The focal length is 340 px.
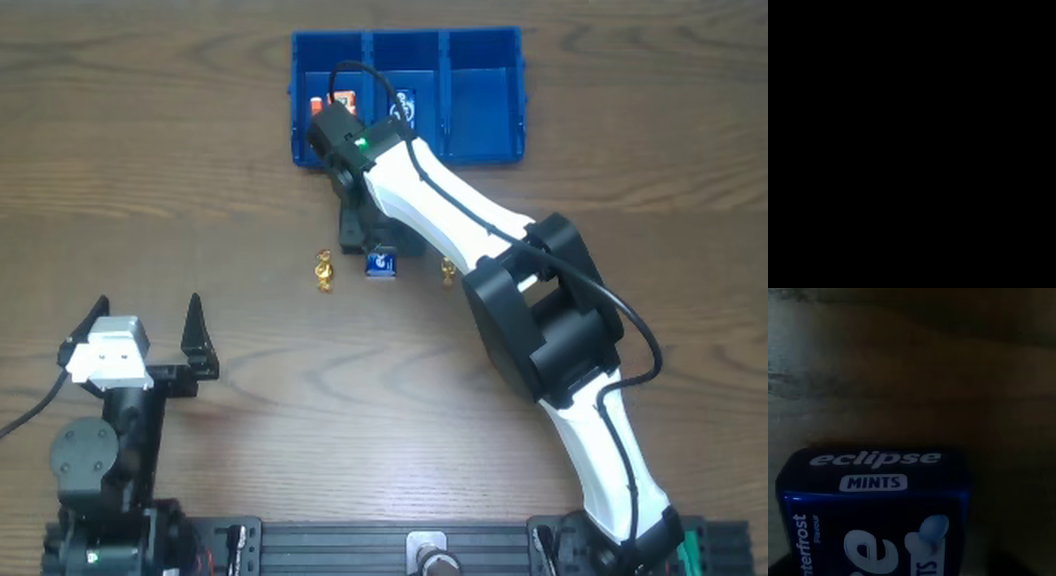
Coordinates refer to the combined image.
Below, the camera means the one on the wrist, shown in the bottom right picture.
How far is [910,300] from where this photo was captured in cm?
7.4

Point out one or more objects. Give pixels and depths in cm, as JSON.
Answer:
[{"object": "blue mint box", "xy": [874, 542], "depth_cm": 6.8}]

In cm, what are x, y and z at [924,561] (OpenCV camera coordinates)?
(0.3, 2.7, 6.9)

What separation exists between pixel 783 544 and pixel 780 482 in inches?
1.41

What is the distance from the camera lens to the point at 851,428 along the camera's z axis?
84 mm

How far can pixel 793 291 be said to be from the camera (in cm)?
7.3

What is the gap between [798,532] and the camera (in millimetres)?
67

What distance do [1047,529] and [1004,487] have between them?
0.020 meters

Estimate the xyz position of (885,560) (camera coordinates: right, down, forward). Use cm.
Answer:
(-0.6, 2.6, 6.9)

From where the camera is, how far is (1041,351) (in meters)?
0.079

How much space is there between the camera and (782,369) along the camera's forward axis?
7.8cm

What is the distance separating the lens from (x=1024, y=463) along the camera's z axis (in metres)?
0.089

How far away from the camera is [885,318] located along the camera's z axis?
0.246ft

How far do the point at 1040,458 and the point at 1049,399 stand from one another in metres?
0.015

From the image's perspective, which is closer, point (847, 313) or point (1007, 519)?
point (847, 313)

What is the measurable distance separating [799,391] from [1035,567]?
8.4cm
